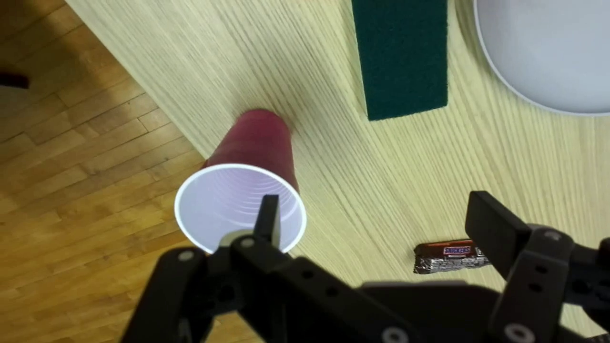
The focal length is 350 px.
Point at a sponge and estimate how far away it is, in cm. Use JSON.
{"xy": [401, 25], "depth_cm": 27.3}
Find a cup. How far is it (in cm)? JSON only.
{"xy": [229, 192], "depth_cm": 28.6}
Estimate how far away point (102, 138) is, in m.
1.156
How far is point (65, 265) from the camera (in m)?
1.517
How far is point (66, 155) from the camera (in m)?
1.197
